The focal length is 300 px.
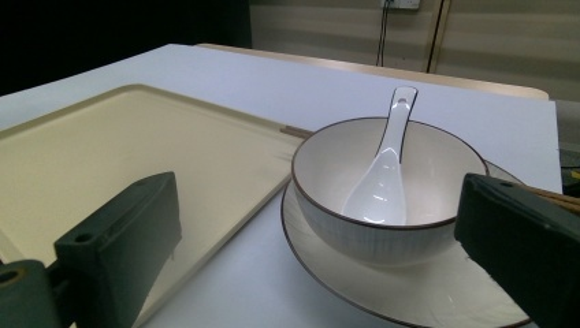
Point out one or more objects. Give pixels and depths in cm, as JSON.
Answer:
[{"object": "plate", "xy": [382, 290], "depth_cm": 17.2}, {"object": "bowl", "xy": [356, 228], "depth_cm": 14.7}]

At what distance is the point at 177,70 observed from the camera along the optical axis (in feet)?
1.913

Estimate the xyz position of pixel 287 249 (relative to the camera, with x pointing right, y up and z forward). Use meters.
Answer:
(-0.001, -0.064, 0.221)

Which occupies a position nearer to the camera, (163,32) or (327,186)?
(327,186)

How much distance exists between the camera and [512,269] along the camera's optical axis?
0.069 meters

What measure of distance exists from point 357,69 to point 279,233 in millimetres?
447

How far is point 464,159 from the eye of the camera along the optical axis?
189 mm

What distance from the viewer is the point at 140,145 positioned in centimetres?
35.5

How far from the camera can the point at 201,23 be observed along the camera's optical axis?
4.465 ft

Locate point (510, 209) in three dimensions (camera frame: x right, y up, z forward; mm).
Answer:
(52, -11, 69)

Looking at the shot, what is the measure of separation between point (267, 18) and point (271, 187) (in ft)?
5.955

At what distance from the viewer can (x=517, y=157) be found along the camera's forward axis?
0.968 ft

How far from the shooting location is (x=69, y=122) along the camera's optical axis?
16.59 inches

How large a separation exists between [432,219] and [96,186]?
308 mm

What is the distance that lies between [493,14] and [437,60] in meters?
0.275

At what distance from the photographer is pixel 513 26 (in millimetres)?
1206

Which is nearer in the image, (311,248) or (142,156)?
(311,248)

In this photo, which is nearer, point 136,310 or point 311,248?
point 136,310
